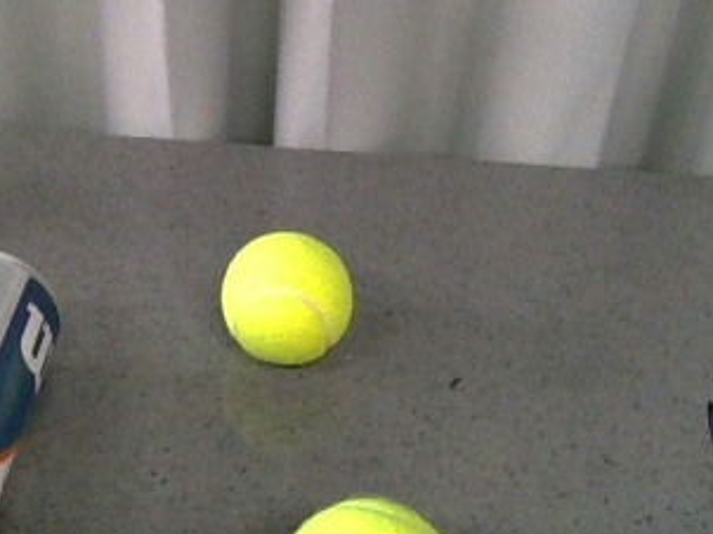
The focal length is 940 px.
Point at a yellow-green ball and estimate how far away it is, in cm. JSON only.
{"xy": [286, 287], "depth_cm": 45.6}
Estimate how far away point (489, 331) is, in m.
0.511
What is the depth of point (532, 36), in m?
0.633
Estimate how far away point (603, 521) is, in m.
0.406
